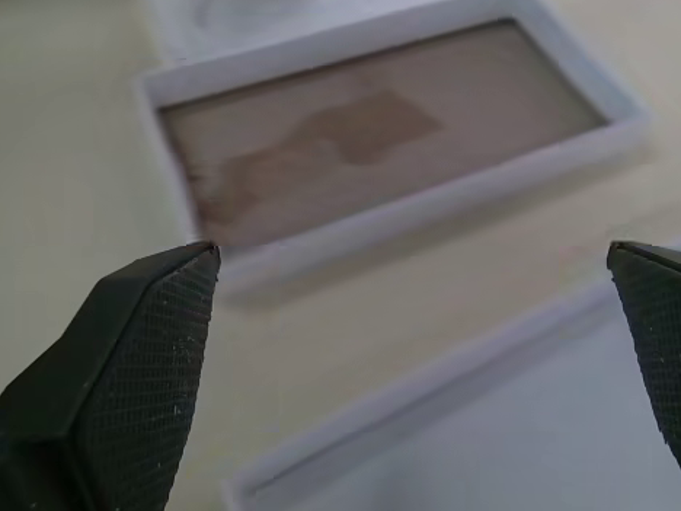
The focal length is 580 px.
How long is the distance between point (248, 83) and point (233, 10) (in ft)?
0.169

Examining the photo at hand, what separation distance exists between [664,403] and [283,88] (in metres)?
0.201

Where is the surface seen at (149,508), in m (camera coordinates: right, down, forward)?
(-0.023, 0.030, 0.071)

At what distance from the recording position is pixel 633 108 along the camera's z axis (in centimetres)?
23.3

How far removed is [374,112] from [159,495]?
0.194m

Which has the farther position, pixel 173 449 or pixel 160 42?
pixel 160 42

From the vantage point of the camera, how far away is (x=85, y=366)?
0.206 feet

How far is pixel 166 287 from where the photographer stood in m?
0.079

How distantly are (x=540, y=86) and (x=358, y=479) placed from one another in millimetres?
183

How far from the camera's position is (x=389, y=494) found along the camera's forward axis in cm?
16.3

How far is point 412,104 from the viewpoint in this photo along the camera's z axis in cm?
24.5

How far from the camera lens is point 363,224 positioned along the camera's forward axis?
0.206m

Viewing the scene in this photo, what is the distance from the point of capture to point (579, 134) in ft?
0.771

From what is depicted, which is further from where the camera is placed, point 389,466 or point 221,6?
point 221,6

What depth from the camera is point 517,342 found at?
0.184 metres

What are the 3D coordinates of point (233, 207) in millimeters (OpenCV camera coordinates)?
(-39, -18, 212)

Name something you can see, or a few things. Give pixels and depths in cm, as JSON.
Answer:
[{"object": "box", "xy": [389, 128], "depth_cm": 23.7}]
